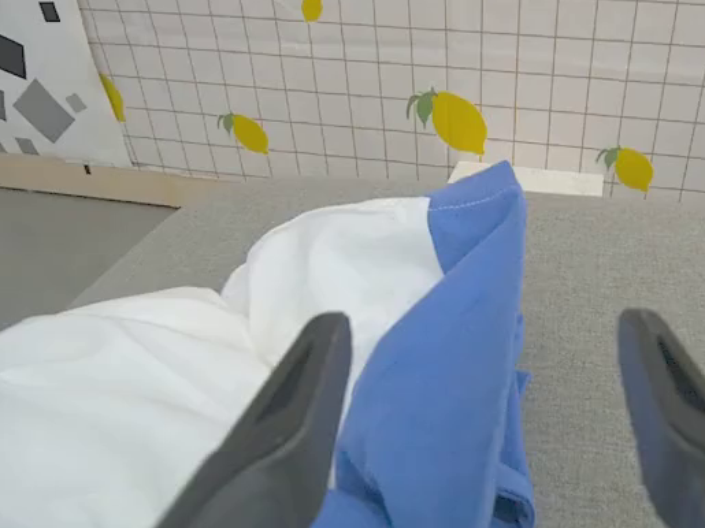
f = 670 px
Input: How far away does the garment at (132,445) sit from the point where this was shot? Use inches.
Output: 7.7 inches.
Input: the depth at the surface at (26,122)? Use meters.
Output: 1.207 meters.
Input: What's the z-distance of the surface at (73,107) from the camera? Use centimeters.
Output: 115.6 centimeters.
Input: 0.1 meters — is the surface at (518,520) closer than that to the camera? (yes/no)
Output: No.
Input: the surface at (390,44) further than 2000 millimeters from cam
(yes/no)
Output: No.
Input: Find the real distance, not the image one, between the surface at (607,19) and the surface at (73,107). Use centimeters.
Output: 82.8 centimeters.
